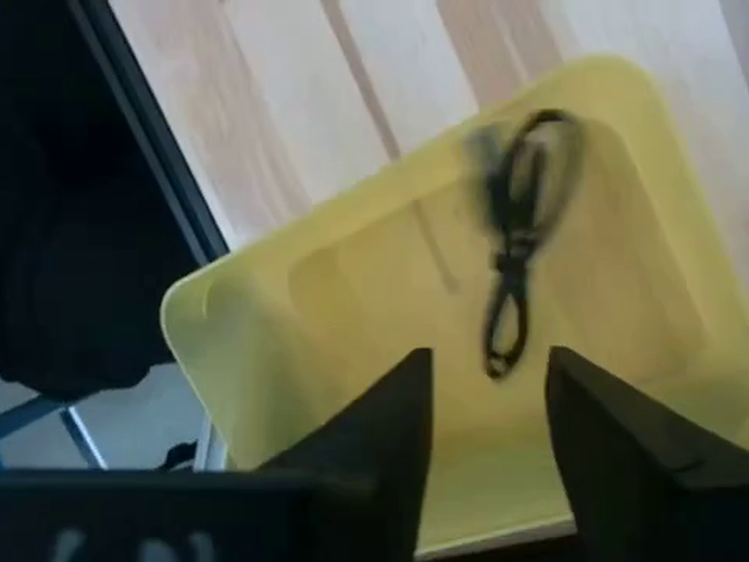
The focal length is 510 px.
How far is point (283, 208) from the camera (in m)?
0.246
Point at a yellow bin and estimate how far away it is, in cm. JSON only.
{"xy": [328, 313], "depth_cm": 24.9}
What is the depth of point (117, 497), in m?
0.035
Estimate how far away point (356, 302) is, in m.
0.244
